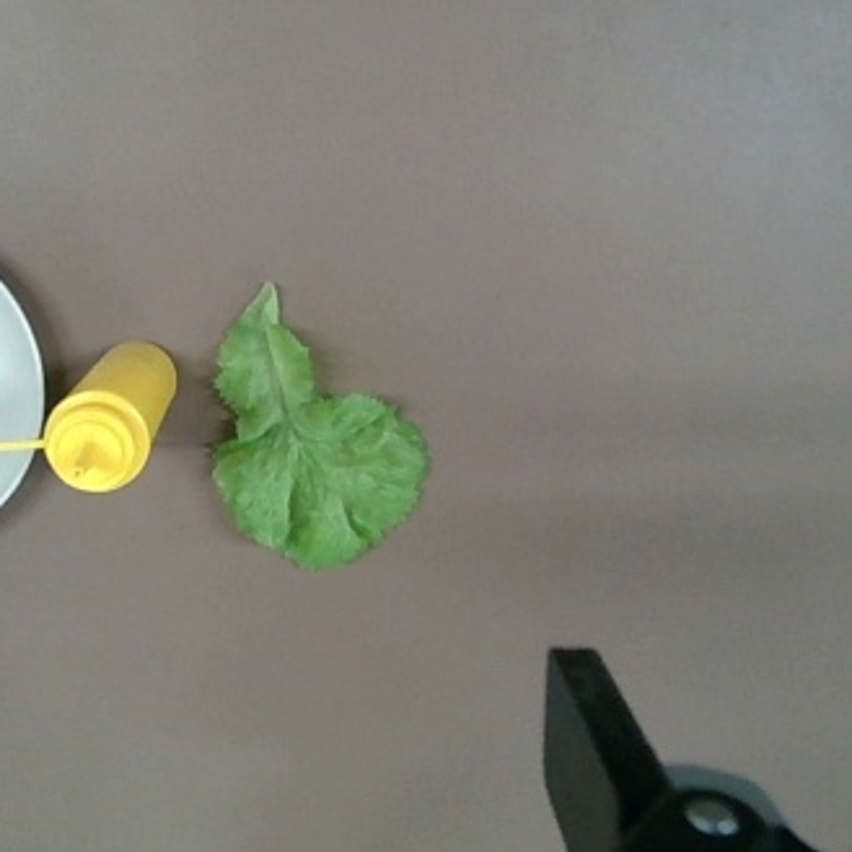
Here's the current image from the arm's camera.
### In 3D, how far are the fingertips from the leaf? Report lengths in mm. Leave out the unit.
427

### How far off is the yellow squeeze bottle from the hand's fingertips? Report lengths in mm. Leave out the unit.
293

